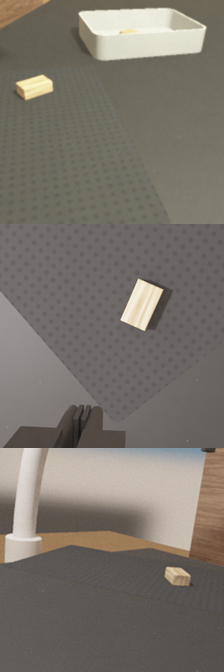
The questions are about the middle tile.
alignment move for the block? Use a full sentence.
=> The gripper is lined up with the block once it moves 0.034 meters right and 0.044 meters up.
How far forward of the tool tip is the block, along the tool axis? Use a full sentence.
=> In the gripper's forward direction, the gap from the tips to the block measures 0.223 meters.
